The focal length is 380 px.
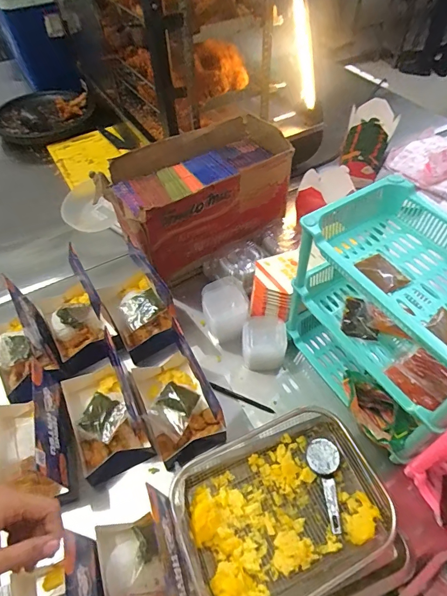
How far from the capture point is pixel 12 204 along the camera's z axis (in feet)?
4.092

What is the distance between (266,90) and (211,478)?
90.6 centimetres

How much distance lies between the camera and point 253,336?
734 millimetres

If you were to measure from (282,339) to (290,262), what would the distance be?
16.2 centimetres

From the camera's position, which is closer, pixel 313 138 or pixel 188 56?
pixel 188 56

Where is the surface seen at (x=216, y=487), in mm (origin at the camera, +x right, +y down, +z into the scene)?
(-11, 300, 623)

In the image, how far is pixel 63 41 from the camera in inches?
53.41

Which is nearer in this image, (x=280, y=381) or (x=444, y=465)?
(x=444, y=465)

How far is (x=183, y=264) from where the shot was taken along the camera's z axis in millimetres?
858

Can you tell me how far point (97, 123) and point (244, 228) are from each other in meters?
0.766

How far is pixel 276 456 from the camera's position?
640mm

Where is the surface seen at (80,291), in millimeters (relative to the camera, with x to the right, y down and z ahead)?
(-311, -16, 836)

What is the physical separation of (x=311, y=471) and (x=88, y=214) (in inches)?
32.07

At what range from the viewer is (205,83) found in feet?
2.933

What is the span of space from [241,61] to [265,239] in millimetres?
448

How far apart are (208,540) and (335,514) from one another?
19.5cm

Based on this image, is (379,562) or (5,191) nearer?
(379,562)

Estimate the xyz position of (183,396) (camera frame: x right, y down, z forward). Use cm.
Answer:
(-6.9, 17.1, 67.5)

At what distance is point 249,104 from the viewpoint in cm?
97.8

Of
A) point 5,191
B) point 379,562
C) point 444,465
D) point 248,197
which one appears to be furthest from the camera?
point 5,191

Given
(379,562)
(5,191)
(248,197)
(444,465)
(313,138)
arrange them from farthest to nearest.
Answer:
(5,191), (313,138), (248,197), (444,465), (379,562)

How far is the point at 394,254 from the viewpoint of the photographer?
56.2 centimetres

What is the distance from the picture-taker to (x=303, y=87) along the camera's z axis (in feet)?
3.184
